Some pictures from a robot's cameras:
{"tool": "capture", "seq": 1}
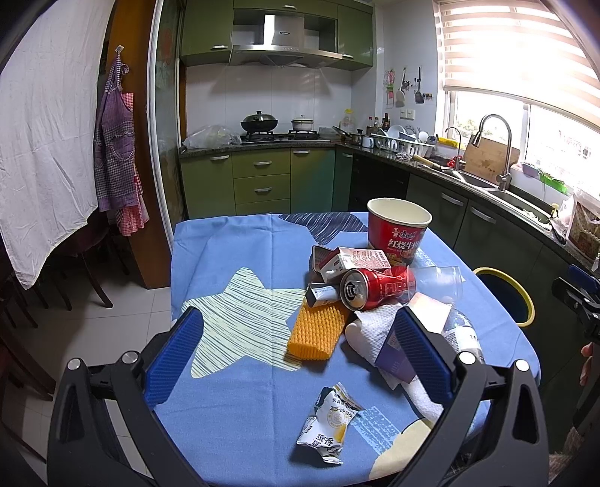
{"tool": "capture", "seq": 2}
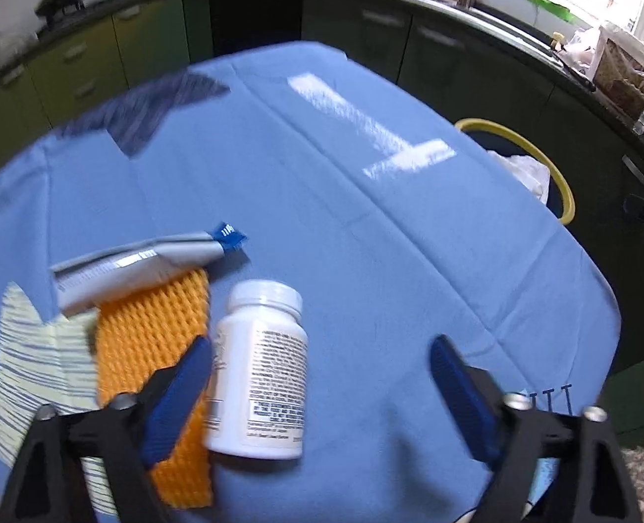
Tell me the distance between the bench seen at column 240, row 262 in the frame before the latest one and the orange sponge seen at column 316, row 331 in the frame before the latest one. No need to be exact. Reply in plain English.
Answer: Taking depth into account, the bench seen at column 240, row 262 in the frame before the latest one and the orange sponge seen at column 316, row 331 in the frame before the latest one are 23 centimetres apart.
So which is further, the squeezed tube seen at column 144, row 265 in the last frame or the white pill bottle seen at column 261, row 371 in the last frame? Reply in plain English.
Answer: Given the squeezed tube seen at column 144, row 265 in the last frame and the white pill bottle seen at column 261, row 371 in the last frame, the farther one from the lens is the squeezed tube.
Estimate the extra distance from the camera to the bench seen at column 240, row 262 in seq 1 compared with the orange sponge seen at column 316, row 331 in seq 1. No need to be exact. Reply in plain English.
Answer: The bench seen at column 240, row 262 in seq 1 sits deeper in the scene than the orange sponge seen at column 316, row 331 in seq 1, by 17 centimetres.
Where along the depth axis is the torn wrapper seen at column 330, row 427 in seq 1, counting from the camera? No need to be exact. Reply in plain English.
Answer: The photo places the torn wrapper seen at column 330, row 427 in seq 1 at a depth of 16 centimetres.
